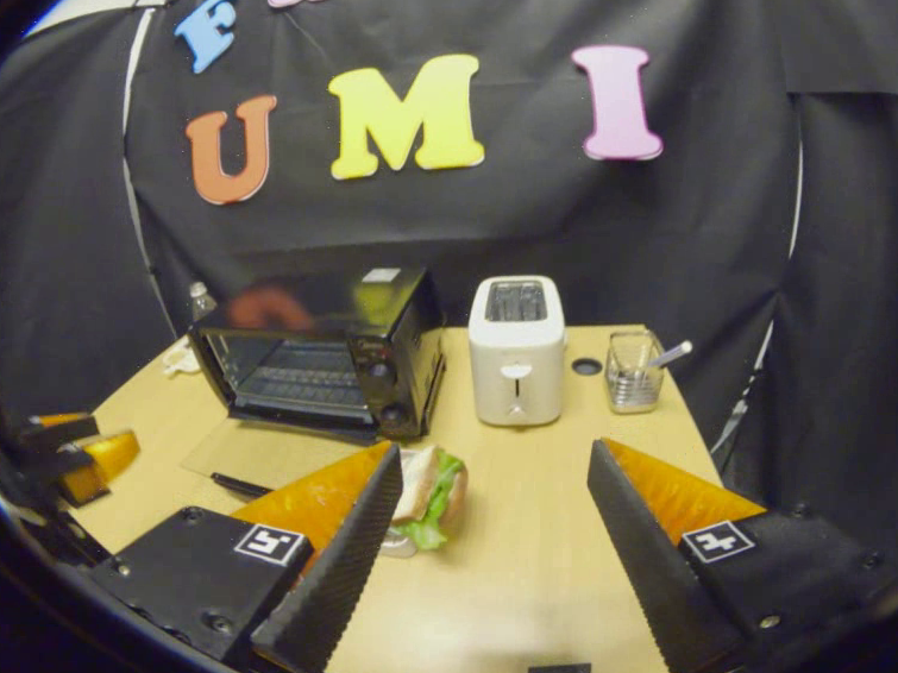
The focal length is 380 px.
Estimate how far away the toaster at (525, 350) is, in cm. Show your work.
Real size ≈ 11.5 cm
Opposite edges: (470, 350), (564, 350)
Apparent size = 564 − 470 = 94 px
Depth = focal length × real size / apparent size = 380 × 11.5 / 94 = 46.5 cm
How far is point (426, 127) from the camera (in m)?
0.750
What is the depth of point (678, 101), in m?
0.646
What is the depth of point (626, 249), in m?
0.777
